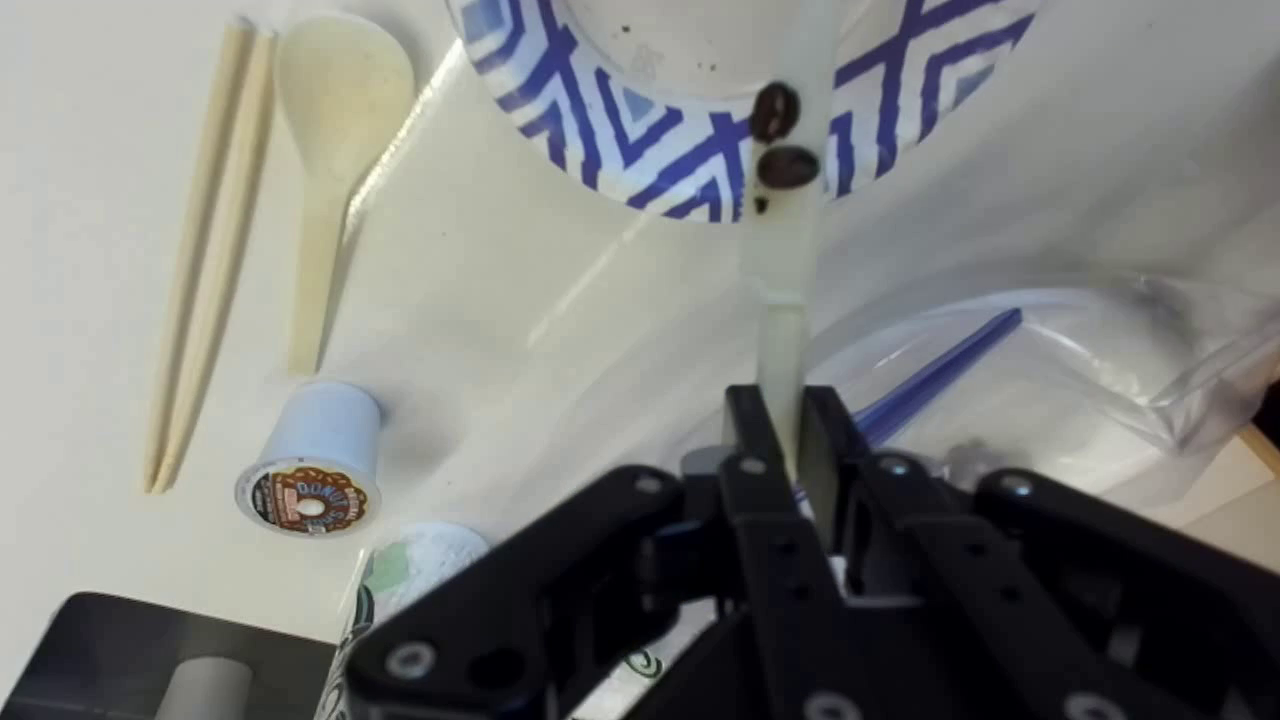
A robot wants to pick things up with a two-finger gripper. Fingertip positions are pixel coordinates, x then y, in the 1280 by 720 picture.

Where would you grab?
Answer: [[224, 424], [415, 459]]

